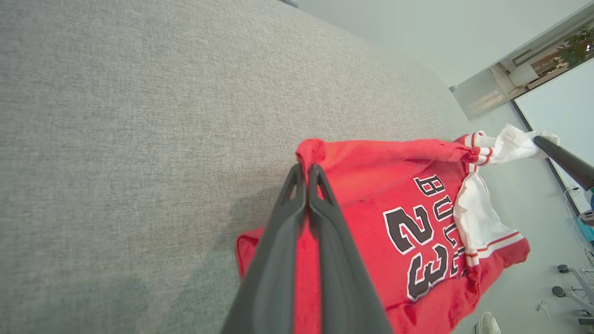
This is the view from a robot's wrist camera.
Give an estimate of the distance between the surface at (415, 129) and the surface at (45, 151). Roughly is fine.
About 388 millimeters.
The surface at (415, 129) — depth? Roughly is fine.
It's roughly 340 millimeters from the lens.
From the camera, how far is the surface at (144, 131)? Roughly is fine.
Looks like 140 millimeters.
